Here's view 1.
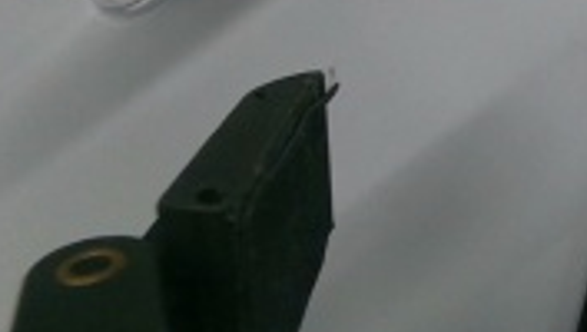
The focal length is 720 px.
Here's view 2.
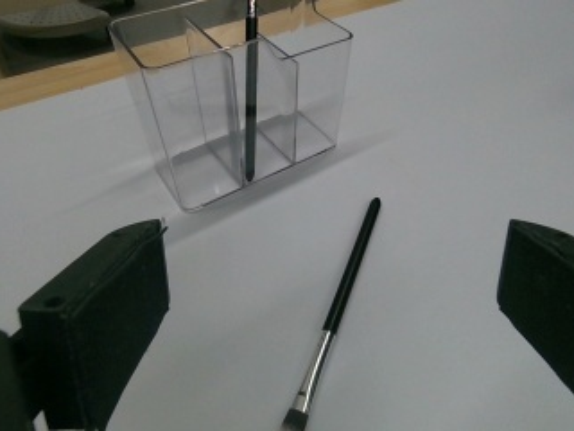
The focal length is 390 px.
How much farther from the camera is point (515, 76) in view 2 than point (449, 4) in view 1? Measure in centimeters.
22.8 cm.

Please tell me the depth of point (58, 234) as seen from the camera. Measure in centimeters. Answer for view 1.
About 15.4 cm.

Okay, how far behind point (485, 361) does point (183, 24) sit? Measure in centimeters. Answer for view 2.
About 3.4 cm.

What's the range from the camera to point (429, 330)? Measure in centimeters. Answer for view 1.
About 13.0 cm.

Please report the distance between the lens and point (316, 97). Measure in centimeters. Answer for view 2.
About 24.8 cm.

